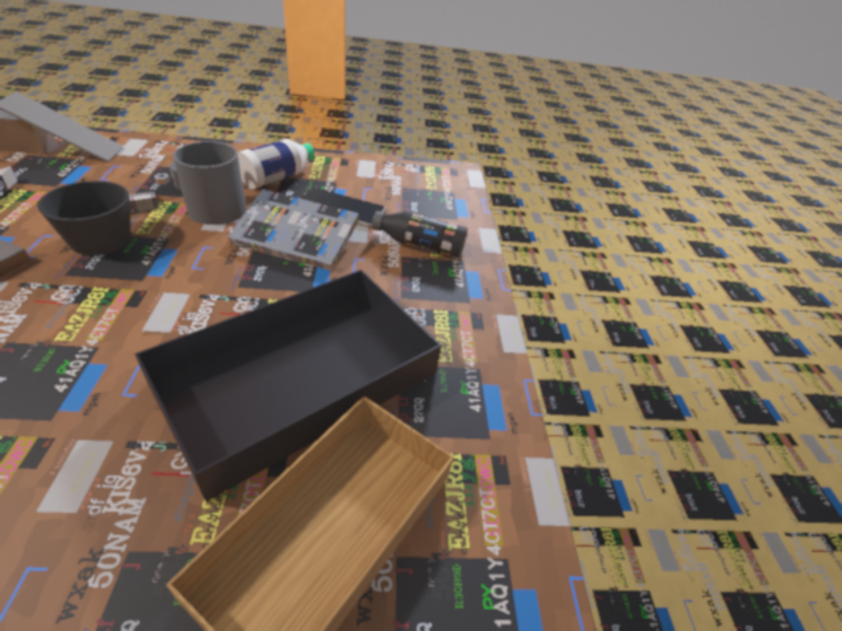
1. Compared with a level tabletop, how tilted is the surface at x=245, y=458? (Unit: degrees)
~90 degrees
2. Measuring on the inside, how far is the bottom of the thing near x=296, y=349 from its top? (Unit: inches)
~1.8 inches
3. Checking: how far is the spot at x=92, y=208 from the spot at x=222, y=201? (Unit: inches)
~7.1 inches
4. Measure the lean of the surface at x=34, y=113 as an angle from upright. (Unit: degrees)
~61 degrees
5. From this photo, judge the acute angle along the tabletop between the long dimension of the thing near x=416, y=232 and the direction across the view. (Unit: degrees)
~17 degrees
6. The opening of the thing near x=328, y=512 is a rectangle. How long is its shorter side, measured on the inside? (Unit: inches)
~4.2 inches
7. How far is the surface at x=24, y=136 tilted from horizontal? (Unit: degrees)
~90 degrees
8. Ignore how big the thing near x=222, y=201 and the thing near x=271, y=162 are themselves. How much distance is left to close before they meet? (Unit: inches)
~1.2 inches
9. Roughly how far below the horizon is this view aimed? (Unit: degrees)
~42 degrees
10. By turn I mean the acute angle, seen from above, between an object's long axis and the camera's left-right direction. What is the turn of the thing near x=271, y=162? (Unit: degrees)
~48 degrees
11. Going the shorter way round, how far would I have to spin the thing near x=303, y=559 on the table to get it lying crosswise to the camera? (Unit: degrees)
~55 degrees
